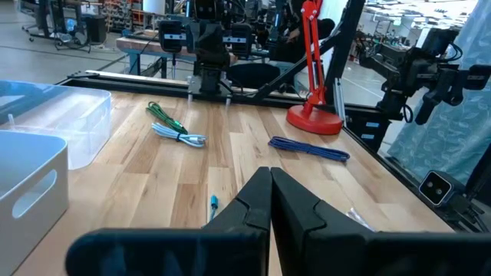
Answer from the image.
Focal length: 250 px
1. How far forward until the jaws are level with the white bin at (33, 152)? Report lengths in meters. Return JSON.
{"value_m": 0.159}
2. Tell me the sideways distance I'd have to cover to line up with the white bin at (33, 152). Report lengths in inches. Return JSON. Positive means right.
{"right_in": -10.0}
